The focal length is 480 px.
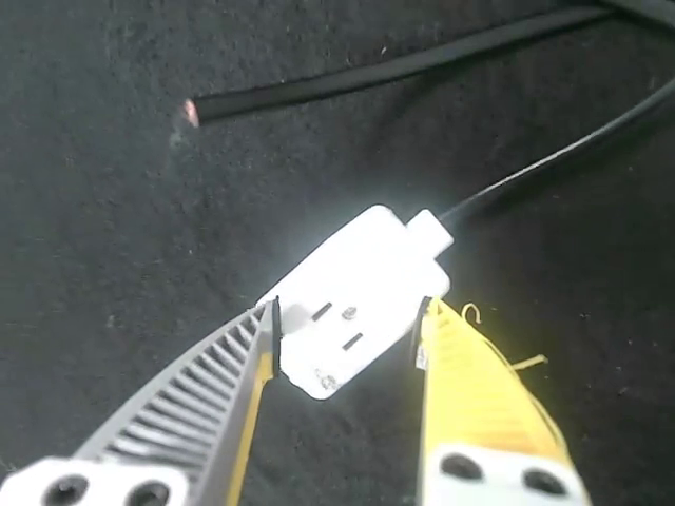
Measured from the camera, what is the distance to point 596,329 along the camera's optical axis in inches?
4.60

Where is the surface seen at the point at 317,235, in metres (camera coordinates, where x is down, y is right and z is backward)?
(-0.003, -0.002, -0.133)

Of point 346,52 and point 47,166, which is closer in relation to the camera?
point 346,52

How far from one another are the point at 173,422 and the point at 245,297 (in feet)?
0.198

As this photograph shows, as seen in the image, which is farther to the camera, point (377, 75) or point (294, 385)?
point (294, 385)

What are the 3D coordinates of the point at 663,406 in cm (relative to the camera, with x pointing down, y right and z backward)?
(3.9, 8.2, -11.5)

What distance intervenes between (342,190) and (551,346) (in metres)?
0.066

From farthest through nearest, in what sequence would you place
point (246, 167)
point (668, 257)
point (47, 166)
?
point (47, 166) → point (246, 167) → point (668, 257)

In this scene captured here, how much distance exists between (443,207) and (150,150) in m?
0.087

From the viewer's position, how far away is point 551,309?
0.119m

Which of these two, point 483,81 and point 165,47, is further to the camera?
point 165,47

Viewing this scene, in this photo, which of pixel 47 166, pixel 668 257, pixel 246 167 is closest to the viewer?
pixel 668 257

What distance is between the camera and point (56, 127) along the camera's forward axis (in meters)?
0.154

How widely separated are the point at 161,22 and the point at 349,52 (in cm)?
5.6

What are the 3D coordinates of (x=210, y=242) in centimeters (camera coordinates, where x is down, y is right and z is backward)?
(-0.1, -3.4, -14.4)

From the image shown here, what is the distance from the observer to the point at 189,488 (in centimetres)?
7.1

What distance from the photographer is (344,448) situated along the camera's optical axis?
0.467 ft

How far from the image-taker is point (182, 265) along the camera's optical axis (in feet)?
0.485

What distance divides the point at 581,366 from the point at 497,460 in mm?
58

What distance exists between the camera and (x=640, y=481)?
120mm

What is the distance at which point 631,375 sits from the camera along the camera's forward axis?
0.382ft

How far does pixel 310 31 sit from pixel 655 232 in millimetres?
95

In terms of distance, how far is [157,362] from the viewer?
6.16 inches
